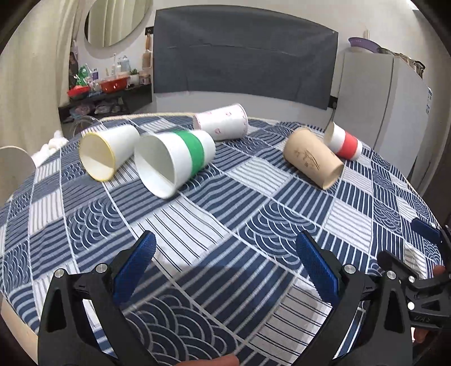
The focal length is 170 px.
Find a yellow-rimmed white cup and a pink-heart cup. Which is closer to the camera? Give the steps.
Yellow-rimmed white cup: pixel (108, 151), depth ≈ 18.5 cm
Pink-heart cup: pixel (223, 124), depth ≈ 29.6 cm
Comparison: 18.5 < 29.6
Closer: yellow-rimmed white cup
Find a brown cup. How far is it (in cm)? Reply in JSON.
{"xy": [313, 157], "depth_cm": 22.1}
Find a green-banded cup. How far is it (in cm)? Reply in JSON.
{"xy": [174, 163], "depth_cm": 16.3}
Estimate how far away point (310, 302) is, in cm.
10.4
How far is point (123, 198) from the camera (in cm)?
18.4
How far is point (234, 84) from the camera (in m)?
0.90
